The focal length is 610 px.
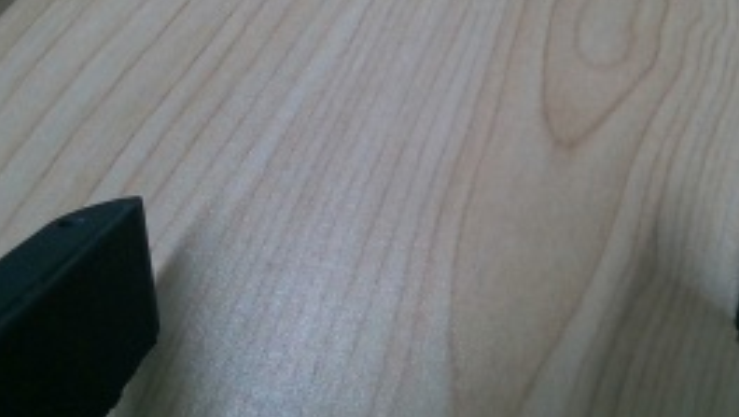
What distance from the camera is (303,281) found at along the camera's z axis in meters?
0.129

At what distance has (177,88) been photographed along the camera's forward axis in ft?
0.489

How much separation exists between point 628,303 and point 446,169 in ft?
0.157

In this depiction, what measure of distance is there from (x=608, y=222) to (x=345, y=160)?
0.197 feet

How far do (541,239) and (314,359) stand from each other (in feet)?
0.178

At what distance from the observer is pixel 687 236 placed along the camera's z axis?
0.429ft

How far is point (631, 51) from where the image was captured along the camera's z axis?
15.0cm

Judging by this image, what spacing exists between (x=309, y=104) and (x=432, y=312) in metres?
0.057

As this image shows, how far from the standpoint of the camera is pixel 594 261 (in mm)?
129

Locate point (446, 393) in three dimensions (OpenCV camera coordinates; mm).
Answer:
(15, 36, 120)

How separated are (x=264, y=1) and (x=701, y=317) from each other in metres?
0.128

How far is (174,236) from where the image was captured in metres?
0.131

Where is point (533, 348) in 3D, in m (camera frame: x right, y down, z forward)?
(0.033, 0.028, 0.123)

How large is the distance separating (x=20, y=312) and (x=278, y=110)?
0.089m

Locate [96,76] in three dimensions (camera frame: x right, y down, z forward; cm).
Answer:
(-6.8, -3.3, 15.1)

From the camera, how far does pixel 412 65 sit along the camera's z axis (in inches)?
5.90

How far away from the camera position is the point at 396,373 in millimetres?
122

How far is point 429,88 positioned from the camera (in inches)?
5.80
